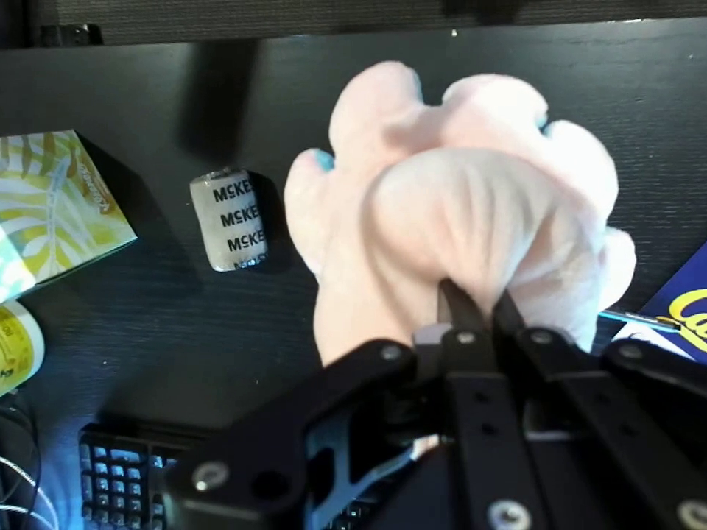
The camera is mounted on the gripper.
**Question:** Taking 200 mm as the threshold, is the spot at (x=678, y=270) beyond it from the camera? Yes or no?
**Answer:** yes

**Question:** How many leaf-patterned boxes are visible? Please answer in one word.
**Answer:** One.

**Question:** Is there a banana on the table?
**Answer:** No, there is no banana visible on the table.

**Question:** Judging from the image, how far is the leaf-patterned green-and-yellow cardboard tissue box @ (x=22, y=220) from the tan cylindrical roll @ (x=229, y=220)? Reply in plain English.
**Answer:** About 149 mm, straight-line.

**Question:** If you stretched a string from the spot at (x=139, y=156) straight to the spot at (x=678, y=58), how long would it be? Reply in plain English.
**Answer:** Straight line: 452 mm.

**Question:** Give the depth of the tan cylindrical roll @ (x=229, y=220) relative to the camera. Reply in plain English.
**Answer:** It's 453 mm away.

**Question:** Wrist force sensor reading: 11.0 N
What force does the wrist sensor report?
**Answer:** 11.0 N

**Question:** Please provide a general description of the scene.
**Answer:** A black gripper is positioned over a dark tabletop, with its jaws at a soft, pale pink plush object. To the left are a wrapped roll with dark lettering, a leaf-patterned box and part of a yellow and white container. Part of a black keyboard is visible near the bottom, and a blue item with yellow lettering lies at the right edge.

